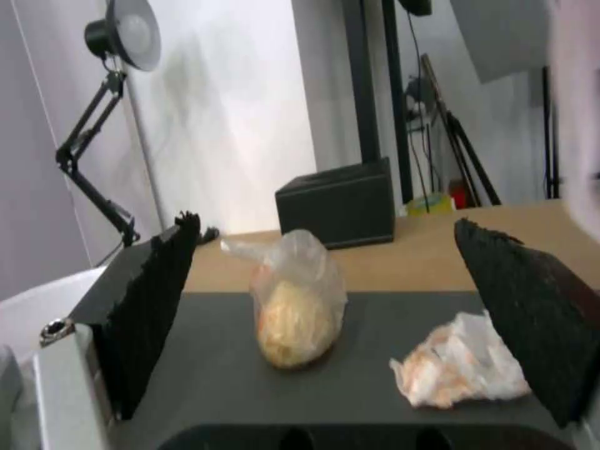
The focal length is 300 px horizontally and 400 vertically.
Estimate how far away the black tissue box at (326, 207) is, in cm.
54.3
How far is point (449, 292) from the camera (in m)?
0.316
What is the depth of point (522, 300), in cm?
8.6
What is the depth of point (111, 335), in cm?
7.1
